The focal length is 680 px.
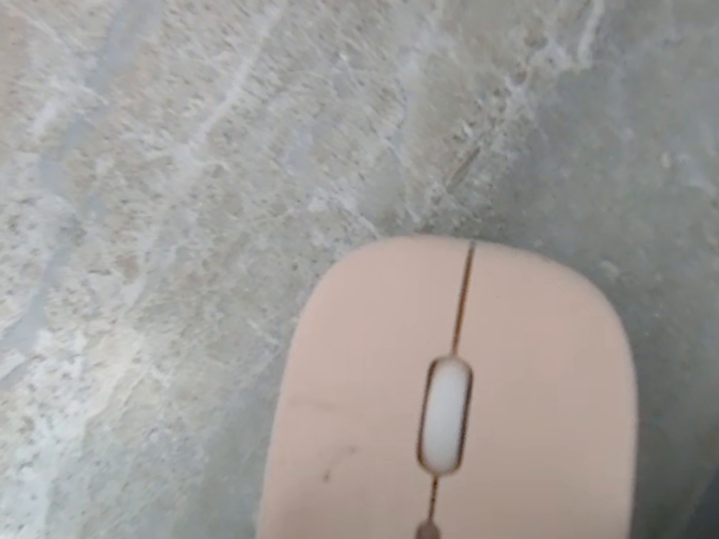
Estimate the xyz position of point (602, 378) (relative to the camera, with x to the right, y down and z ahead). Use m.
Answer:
(0.034, 0.014, 0.091)

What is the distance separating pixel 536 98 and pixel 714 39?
0.030 metres

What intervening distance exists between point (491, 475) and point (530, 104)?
0.059 meters

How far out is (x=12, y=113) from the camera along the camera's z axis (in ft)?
0.480

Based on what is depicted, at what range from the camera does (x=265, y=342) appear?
0.441 feet

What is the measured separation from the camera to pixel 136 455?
14.5 centimetres

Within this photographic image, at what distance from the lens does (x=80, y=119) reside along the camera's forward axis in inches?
5.58

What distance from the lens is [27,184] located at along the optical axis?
14.7 centimetres

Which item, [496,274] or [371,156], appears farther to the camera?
[371,156]

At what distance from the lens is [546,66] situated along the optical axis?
0.371ft

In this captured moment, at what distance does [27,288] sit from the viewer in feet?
0.489

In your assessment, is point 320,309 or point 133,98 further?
point 133,98

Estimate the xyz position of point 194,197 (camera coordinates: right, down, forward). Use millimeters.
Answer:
(-32, -14, 136)

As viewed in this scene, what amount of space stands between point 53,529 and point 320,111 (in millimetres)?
100

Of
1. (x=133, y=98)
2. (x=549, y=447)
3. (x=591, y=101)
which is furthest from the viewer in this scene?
(x=133, y=98)

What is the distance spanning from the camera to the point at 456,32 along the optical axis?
11.7cm

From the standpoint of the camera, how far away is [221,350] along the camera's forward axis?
0.137 meters

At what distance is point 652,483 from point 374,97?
8.0 centimetres

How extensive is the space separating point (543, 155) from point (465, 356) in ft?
0.133

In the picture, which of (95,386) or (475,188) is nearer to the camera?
(475,188)

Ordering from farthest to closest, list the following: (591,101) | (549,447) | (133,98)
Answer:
(133,98) > (591,101) > (549,447)

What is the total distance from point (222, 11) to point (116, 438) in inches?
3.26

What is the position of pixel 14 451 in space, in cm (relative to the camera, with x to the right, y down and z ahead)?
(-7.2, 3.5, 15.4)
